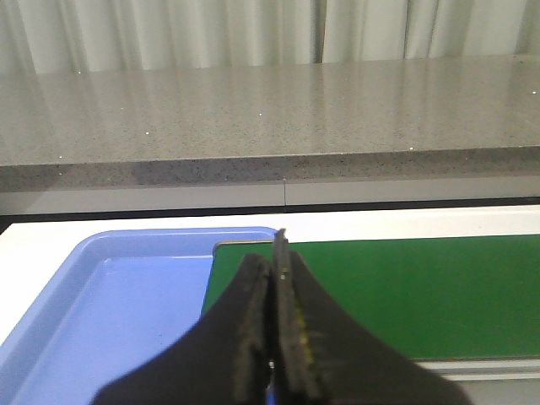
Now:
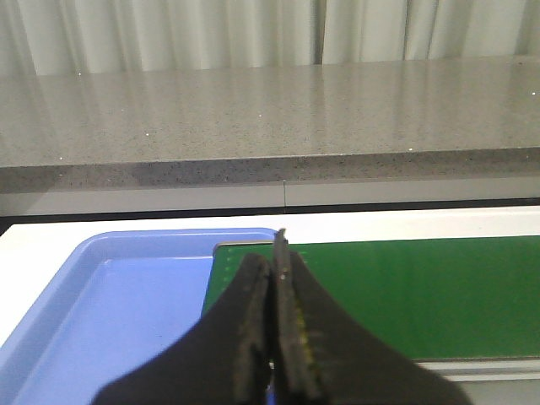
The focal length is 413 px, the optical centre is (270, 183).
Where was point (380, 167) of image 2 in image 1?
[381, 166]
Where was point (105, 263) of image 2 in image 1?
[104, 262]
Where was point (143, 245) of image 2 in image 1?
[142, 245]
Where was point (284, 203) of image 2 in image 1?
[284, 202]
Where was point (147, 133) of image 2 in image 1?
[147, 132]
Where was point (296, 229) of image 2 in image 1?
[296, 228]
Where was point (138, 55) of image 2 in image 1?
[138, 53]
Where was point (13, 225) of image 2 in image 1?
[12, 224]
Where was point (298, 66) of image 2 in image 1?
[298, 65]
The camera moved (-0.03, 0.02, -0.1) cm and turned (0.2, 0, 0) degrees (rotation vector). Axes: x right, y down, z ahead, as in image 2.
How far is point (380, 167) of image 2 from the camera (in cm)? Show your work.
Same point in image 1: (381, 166)
Lens distortion: small
With the camera's turn undone = (381, 166) rotated by (-0.2, 0, 0) degrees = (381, 167)
Shift in x = 381 - 380 = 1 px, too small to triangulate
Depth ≈ 58.5 cm
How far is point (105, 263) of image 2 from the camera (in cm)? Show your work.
Same point in image 1: (104, 262)
Lens distortion: small
With the camera's turn undone = (104, 262) rotated by (-0.2, 0, 0) degrees = (104, 263)
Shift in x = 104 - 105 = -1 px, too small to triangulate
Depth ≈ 52.4 cm
